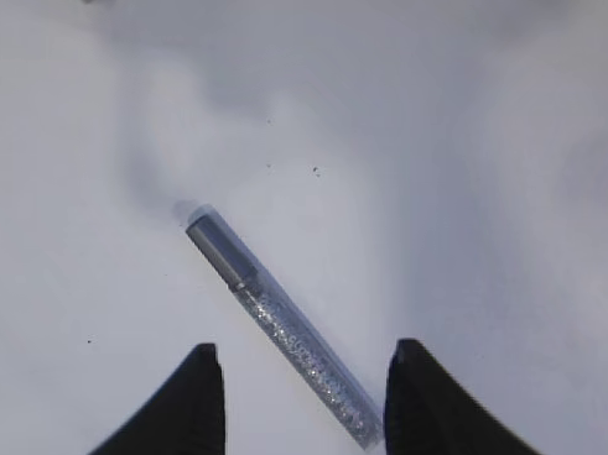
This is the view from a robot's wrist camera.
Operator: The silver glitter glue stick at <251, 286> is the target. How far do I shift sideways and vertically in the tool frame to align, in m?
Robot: Move the gripper 0.019 meters to the left and 0.050 meters down.
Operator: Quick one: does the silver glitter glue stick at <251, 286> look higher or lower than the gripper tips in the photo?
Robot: The silver glitter glue stick at <251, 286> is higher in the photo.
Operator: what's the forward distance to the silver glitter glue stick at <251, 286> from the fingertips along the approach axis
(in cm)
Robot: 11.8 centimeters or so.
